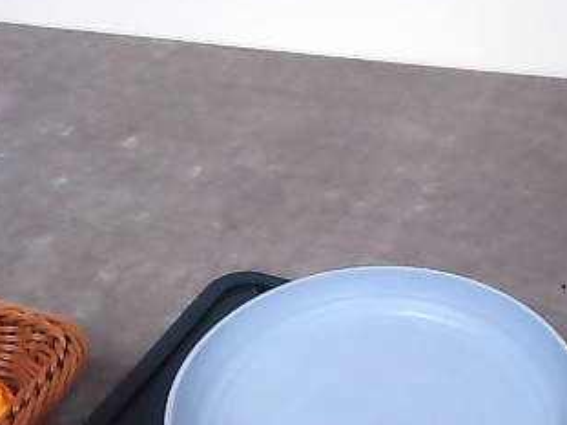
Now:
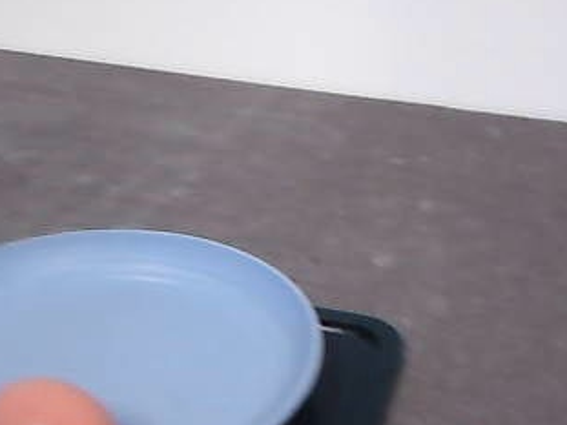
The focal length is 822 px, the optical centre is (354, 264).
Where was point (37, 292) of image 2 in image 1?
[314, 331]
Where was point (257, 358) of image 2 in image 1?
[525, 408]
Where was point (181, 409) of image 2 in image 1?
out of view
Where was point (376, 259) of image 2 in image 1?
out of view
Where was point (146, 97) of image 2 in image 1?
[376, 94]
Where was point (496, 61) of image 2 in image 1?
out of view
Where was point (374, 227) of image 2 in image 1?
out of view
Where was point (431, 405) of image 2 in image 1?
out of view
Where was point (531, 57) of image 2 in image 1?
out of view
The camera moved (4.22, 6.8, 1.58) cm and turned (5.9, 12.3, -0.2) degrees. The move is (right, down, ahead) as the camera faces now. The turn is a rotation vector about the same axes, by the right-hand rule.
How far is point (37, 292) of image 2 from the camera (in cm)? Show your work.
Same point in image 1: (314, 331)
Lens distortion: small
Corrected for the turn = (314, 331) rotated by (-5.9, -12.3, 0.2) degrees = (130, 421)
Parallax in y = 421 - 292 = 129 px
Pixels from centre = 421 - 264 = 157 px
Depth = (focal length * move down - pixels from centre * move ahead) / parallax = (822 * 6.8 - 157 * 1.58) / 129 = (5589.6 - 248.06) / 129 = 5341.54 / 129 = 41.4 cm
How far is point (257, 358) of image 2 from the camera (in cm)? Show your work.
Same point in image 1: (525, 408)
Lens distortion: small
Corrected for the turn = (525, 408) rotated by (-5.9, -12.3, 0.2) degrees = (347, 494)
Parallax in y = 494 - 358 = 136 px
Pixels from centre = 494 - 264 = 230 px
Depth = (focal length * move down - pixels from centre * move ahead) / parallax = (822 * 6.8 - 230 * 1.58) / 136 = (5589.6 - 363.4) / 136 = 5226.2 / 136 = 38.4 cm
